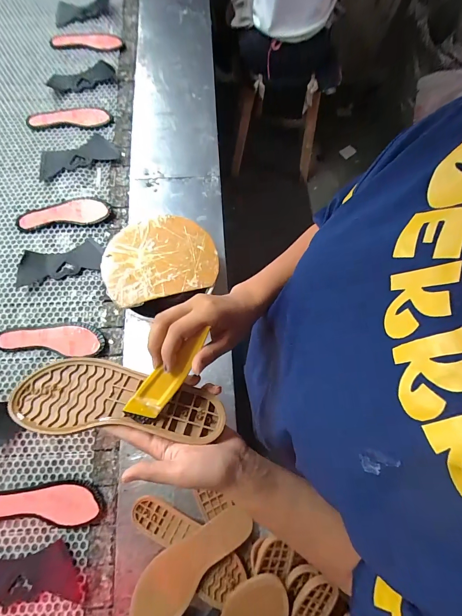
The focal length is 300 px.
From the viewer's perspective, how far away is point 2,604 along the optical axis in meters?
0.541

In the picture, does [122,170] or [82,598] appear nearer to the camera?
[82,598]

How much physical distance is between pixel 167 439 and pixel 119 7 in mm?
1495

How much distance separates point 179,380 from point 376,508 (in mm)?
194

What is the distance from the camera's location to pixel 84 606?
54.6 centimetres

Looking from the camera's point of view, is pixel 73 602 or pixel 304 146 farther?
pixel 304 146

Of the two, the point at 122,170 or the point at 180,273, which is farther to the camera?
the point at 122,170

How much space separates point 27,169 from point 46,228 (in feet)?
0.655

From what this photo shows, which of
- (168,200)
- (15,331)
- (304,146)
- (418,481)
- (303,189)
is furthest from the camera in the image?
(303,189)

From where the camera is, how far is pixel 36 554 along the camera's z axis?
0.566 meters

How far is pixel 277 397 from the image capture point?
0.338 metres

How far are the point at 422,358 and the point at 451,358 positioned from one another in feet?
0.051

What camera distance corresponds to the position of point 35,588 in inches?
21.70

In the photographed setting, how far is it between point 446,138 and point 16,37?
1.436 m

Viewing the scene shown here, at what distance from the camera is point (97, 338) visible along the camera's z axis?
69.0 cm

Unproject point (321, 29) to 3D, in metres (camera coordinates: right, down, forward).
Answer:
(0.324, -0.994, 1.081)

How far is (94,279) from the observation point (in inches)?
29.13

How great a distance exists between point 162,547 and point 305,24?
1.509 meters

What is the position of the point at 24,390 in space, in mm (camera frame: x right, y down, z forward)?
(-243, 97, 357)

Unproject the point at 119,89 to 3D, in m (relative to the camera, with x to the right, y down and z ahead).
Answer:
(-0.348, -0.678, 0.943)

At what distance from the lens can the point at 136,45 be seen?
0.999m

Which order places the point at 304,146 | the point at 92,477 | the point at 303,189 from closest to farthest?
the point at 92,477 < the point at 304,146 < the point at 303,189

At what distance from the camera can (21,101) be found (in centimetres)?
92.0
